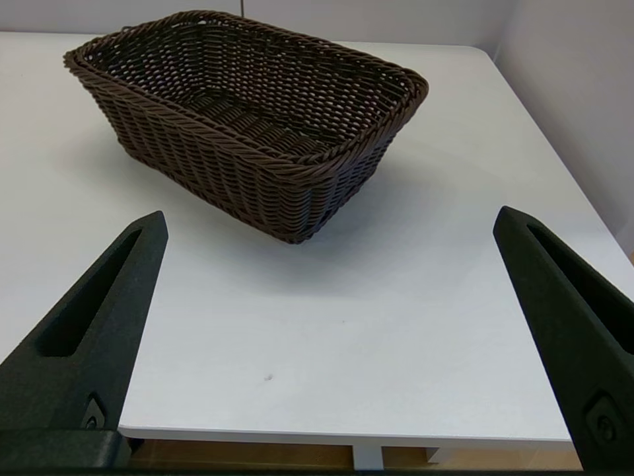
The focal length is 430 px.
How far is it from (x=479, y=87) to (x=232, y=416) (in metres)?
0.540

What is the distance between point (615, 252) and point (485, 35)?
0.463 meters

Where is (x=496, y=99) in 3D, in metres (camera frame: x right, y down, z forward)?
(0.235, -0.182, 0.575)

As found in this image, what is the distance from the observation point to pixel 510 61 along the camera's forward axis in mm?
668

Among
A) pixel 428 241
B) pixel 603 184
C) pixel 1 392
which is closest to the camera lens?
pixel 1 392

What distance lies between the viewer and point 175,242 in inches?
13.89

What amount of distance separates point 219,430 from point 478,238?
0.863 feet

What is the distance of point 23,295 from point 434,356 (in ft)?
0.990

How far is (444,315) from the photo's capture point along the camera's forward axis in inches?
12.56

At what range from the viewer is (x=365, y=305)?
321 millimetres

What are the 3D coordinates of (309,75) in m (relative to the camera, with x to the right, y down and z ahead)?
(-0.009, -0.169, 0.442)

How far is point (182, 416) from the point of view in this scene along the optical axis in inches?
9.88

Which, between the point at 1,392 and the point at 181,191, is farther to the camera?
the point at 181,191

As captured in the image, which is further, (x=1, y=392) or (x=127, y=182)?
(x=127, y=182)

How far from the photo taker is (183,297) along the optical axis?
12.35 inches

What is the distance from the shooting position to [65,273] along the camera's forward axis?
1.056 ft

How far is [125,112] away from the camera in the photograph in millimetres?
362

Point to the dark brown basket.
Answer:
(247,119)
